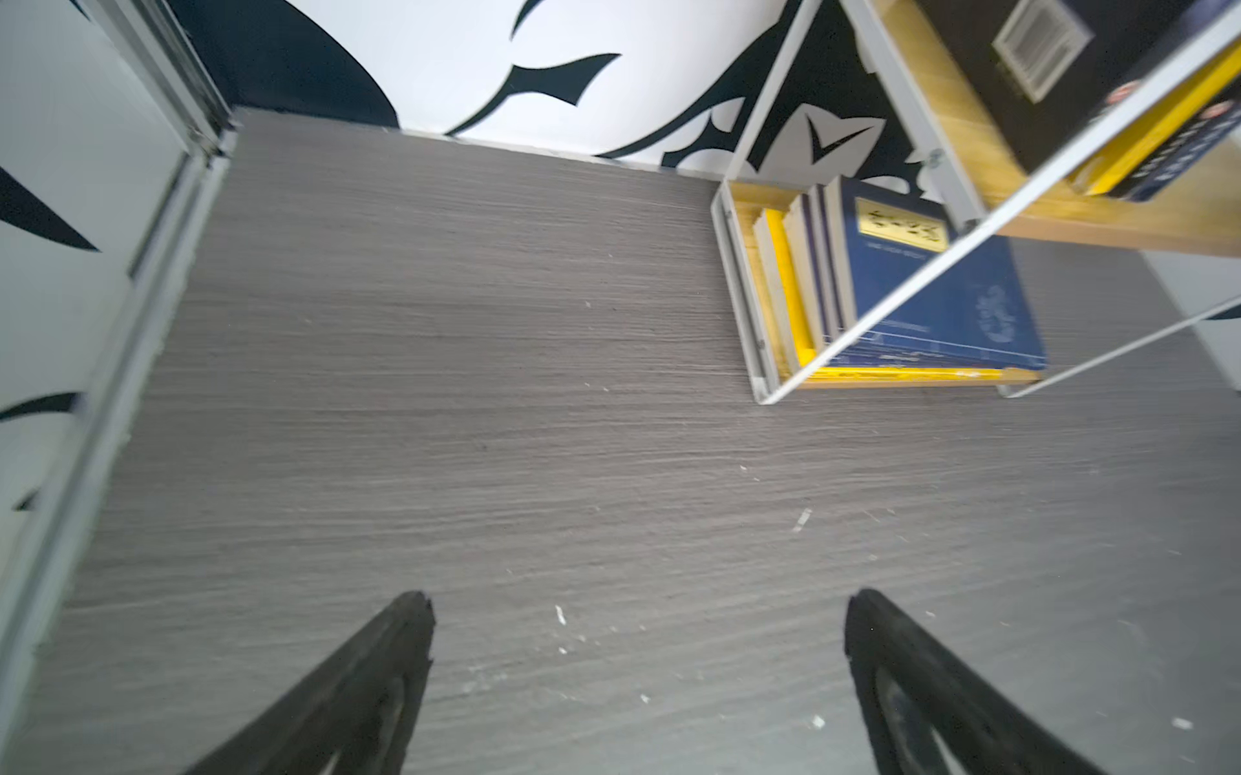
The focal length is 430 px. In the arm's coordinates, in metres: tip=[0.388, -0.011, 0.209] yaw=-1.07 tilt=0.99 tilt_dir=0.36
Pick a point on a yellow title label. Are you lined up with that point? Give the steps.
Yellow title label: pixel (903, 225)
Where the gripper would land if it went straight down: (562, 626)
Offset right in the picture ≈ 0.249 m
Offset up in the picture ≈ 0.266 m
Picture right, in the arm's axes = (cos(yaw), sin(yaw)) = (cos(-1.07), sin(-1.07)) = (0.480, -0.877)
Picture up, in the arm's axes = (-sin(yaw), cos(yaw)) = (0.877, 0.480)
Move = offset right * picture right + offset up * picture up = 0.249 * (0.480, -0.877) + 0.266 * (0.877, 0.480) = (0.353, -0.091) m
Target = tip + move = (0.388, -0.011) + (0.353, -0.091) = (0.741, -0.102) m
Distance to move = sqrt(0.353^2 + (-0.091)^2) = 0.365 m
Lined up (within 0.02 m)? 0.365 >= 0.02, so no
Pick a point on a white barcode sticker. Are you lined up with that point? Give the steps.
White barcode sticker: pixel (1041, 30)
Where the gripper would land if it went straight down: (562, 626)
Offset right in the picture ≈ 0.173 m
Offset up in the picture ≈ 0.210 m
Picture right, in the arm's axes = (cos(yaw), sin(yaw)) = (cos(-1.07), sin(-1.07)) = (0.480, -0.877)
Picture up, in the arm's axes = (-sin(yaw), cos(yaw)) = (0.877, 0.480)
Move = offset right * picture right + offset up * picture up = 0.173 * (0.480, -0.877) + 0.210 * (0.877, 0.480) = (0.267, -0.051) m
Target = tip + move = (0.388, -0.011) + (0.267, -0.051) = (0.655, -0.062) m
Distance to move = sqrt(0.267^2 + (-0.051)^2) = 0.272 m
Lined up (within 0.02 m)? 0.272 >= 0.02, so no
